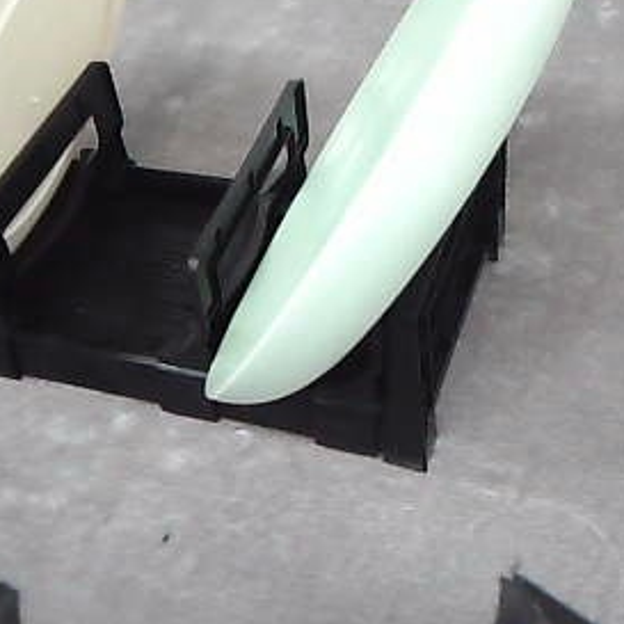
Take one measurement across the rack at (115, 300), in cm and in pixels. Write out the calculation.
Actual span ≈ 12.7 cm
Edges: (23, 375), (91, 64)
Span in pixels = √((91 - 23)² + (375 - 64)²) = 318 px
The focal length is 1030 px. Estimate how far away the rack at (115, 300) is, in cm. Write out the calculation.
Distance = focal length · actual span / span in pixels = 1030 · 12.7 / 318 = 41.1 cm
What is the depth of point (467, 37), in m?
0.24
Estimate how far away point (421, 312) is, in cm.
31.0
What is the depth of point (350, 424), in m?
0.36
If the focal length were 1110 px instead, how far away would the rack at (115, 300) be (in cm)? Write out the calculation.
Distance = focal length · actual span / span in pixels = 1110 · 12.7 / 318 = 44.3 cm
